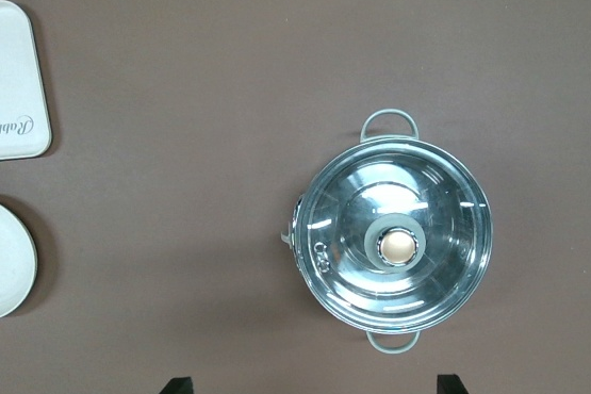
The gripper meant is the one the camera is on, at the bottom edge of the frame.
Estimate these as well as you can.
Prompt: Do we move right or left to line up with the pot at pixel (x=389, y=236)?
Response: right

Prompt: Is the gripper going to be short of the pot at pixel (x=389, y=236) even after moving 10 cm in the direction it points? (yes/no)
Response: yes

